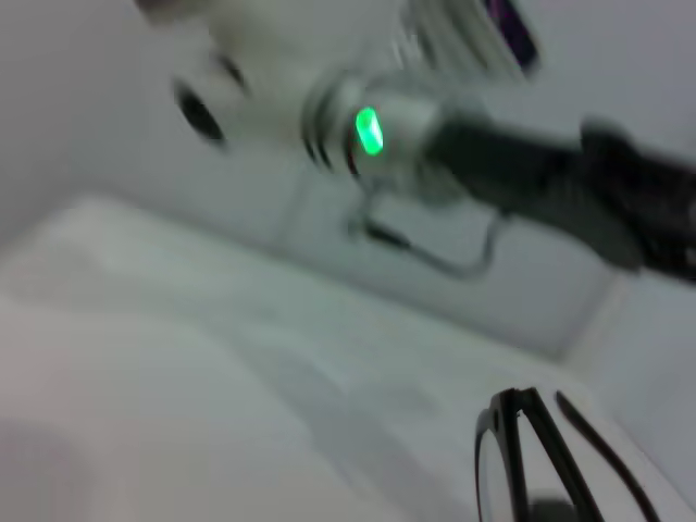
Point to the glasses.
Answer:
(541, 450)

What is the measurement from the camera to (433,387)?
596mm

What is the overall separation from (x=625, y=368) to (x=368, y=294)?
0.925 ft

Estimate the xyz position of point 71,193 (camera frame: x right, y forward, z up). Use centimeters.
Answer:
(-28.0, 65.6, 6.9)

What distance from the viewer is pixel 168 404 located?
0.412m

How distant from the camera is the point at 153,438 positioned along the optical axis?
376 mm

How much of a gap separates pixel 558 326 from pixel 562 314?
0.59 inches

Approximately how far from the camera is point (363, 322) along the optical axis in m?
0.675

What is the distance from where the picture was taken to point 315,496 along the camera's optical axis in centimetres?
38.8

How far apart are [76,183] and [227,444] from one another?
1.220 feet

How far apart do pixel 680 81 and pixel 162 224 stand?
55.1 cm

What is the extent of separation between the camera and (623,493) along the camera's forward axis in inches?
21.83

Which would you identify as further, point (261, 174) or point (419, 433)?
point (261, 174)

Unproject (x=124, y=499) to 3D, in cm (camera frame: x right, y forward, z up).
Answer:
(-11.3, 32.6, -11.6)

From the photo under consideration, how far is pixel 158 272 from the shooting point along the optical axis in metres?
0.586

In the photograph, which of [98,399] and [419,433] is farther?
[419,433]

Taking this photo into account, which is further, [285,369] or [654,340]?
[654,340]

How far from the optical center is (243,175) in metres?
0.666
